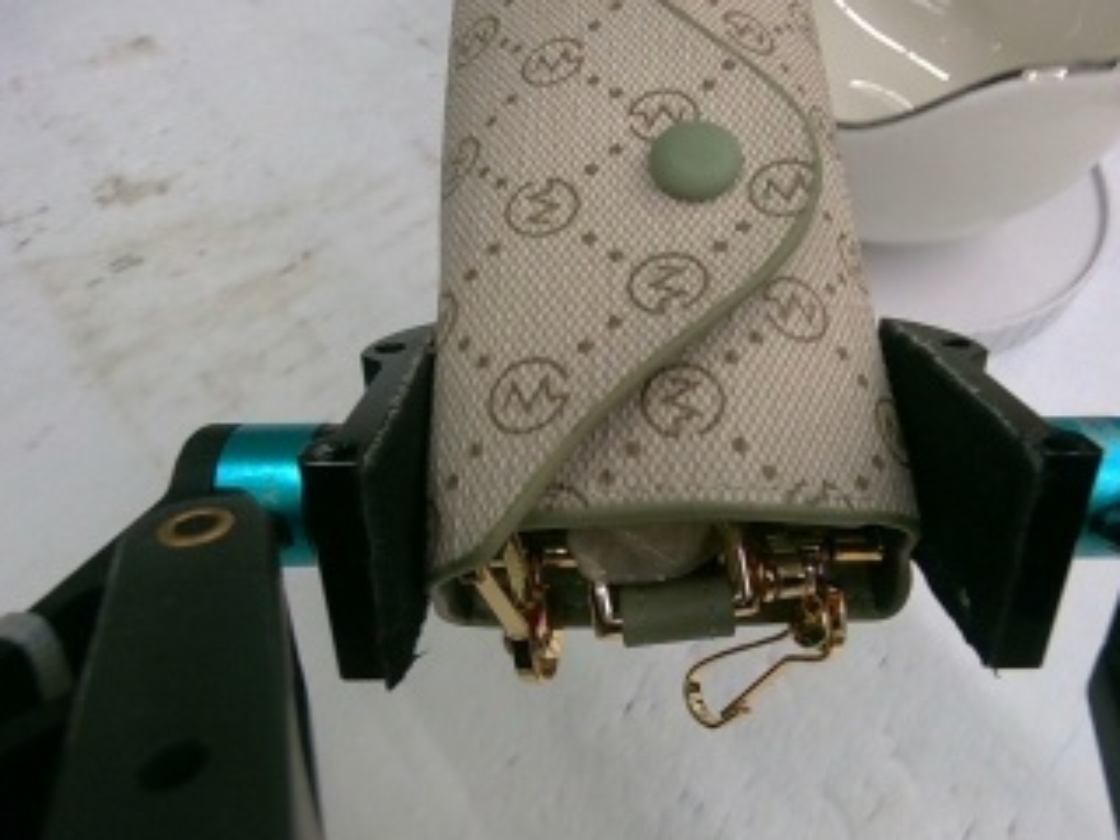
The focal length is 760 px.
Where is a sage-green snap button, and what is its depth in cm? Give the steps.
Pixel: (694, 159)
Opposite edges: (649, 161), (743, 161)
Apparent span = 743 - 649 = 94 px
Physical span ≈ 1.1 cm
Distance = focal length · physical span / apparent span = 760 · 1.1 / 94 = 8.9 cm
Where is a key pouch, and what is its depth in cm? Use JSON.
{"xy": [652, 295], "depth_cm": 8.9}
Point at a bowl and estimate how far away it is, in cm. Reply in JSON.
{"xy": [985, 124], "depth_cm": 16.2}
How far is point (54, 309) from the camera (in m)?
0.21
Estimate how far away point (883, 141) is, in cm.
16.9
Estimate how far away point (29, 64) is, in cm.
26.1
